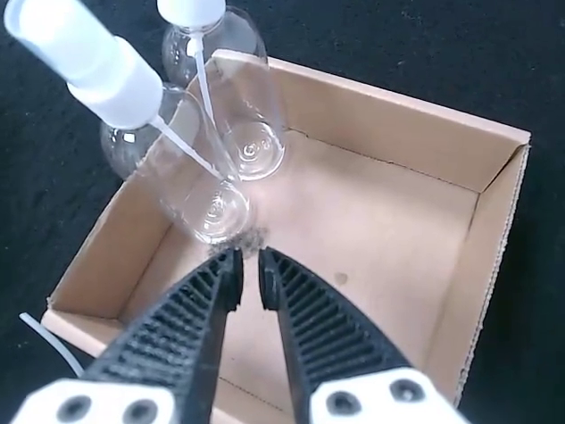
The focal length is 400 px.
Roughly how much farther back than the spot at pixel (201, 170) is the spot at pixel (35, 291), in millimetres? 56
Report the depth difference of the spot at pixel (76, 239) with respect to the spot at pixel (119, 355). (Unit: millimetres) 147
How much extra depth does the spot at pixel (127, 182) have over the spot at pixel (162, 411), in millimetres? 111
